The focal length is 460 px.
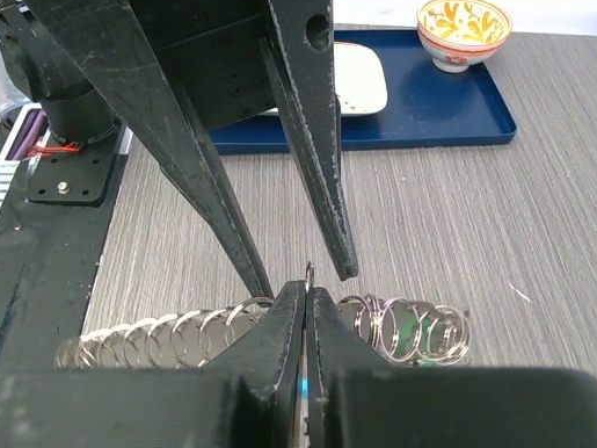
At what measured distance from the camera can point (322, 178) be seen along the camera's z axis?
14.3 cm

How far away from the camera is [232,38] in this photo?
0.490ft

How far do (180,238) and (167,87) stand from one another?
304 mm

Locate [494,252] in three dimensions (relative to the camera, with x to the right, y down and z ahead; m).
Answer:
(0.186, 0.027, 0.422)

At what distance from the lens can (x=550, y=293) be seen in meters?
0.397

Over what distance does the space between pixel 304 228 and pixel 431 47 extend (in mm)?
294

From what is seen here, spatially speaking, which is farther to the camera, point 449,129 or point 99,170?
point 449,129

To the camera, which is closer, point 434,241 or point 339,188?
point 339,188

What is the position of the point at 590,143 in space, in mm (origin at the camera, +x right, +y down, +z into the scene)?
(341, -94, 519)

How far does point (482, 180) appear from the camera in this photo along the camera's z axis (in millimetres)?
476

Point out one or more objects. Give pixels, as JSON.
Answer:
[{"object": "keyring", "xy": [308, 276]}, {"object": "links", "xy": [412, 331]}]

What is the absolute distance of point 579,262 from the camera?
419 millimetres

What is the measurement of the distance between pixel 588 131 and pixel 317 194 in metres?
0.524

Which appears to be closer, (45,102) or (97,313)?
(97,313)

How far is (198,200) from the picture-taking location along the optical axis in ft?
0.462

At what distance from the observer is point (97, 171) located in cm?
45.2

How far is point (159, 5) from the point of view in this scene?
0.424 feet
